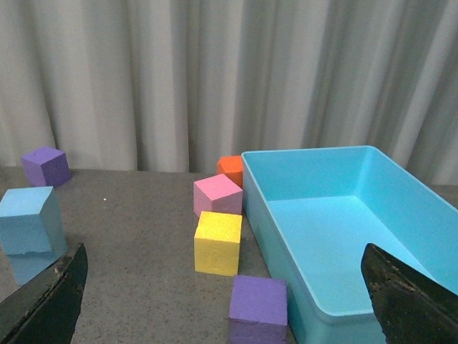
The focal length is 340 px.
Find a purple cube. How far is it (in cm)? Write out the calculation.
Position in the image: (258, 309)
Endpoints: (228, 315), (286, 319)
Size in pixels = √((286 - 228)² + (319 - 315)²) = 58 px
Physical size ≈ 5.7 cm
Depth = focal length × physical size / size in pixels = 340 × 5.7 / 58 = 33.4 cm
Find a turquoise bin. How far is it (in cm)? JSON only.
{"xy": [319, 203], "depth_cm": 60.3}
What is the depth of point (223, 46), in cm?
60.7
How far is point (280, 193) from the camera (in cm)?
60.5
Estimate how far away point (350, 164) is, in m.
0.59
